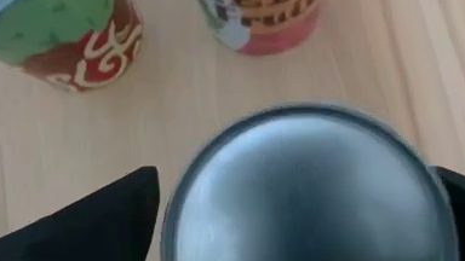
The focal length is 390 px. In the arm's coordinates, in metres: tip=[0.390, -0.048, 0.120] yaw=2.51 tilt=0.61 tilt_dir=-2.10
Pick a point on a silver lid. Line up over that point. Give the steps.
Silver lid: at (308, 214)
Spot straight below the gripper: (298, 179)
Error right in the image ≈ 0.001 m
Error up in the image ≈ -0.009 m
Image right, in the arm's axes = (cos(yaw), sin(yaw)) = (cos(2.51), sin(2.51)) = (-0.807, 0.590)
Image up, in the arm's axes = (-sin(yaw), cos(yaw)) = (-0.590, -0.807)
Move = error right × image right + error up × image up = 0.001 × (-0.807, 0.590) + (-0.009) × (-0.590, -0.807) = (0.005, 0.008) m
Goal = tip + move = (0.390, -0.048) + (0.005, 0.008) = (0.395, -0.040) m
Distance to move = √(0.005² + 0.008²) = 0.009 m
Lined up already (within 0.02 m)? 0.009 < 0.02, so yes
